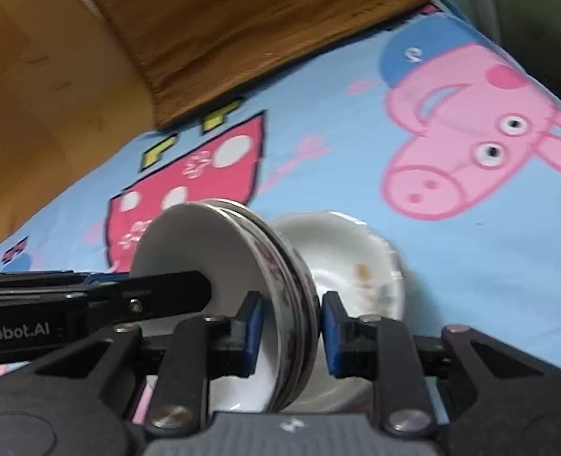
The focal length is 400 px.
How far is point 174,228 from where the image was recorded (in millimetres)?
162

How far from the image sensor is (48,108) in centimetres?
50.3

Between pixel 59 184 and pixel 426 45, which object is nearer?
pixel 426 45

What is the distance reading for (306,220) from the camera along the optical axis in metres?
0.229

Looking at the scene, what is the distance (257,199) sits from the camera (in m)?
0.311

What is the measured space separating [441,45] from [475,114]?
0.323 ft

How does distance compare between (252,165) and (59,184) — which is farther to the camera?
(59,184)

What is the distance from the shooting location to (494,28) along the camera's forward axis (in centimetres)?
46.0

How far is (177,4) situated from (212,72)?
98 mm

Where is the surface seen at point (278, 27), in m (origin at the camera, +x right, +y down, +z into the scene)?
(-0.003, -0.244, 0.451)

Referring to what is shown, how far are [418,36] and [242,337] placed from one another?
33.6 centimetres

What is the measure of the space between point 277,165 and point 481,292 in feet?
0.617

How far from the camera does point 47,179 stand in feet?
1.845

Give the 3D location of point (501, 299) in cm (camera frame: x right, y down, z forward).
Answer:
(11.6, 3.9, 18.9)

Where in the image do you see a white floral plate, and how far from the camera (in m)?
(345, 269), 0.216 m

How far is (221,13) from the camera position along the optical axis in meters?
0.445

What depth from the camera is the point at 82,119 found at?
530 millimetres

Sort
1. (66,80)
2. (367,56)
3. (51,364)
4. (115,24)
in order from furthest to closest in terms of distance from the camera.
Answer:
(66,80), (115,24), (367,56), (51,364)
